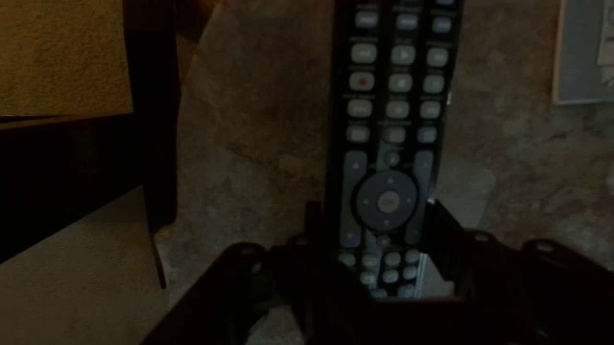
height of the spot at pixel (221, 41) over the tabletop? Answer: 0.0 cm
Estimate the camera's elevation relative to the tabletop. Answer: 19.7 cm
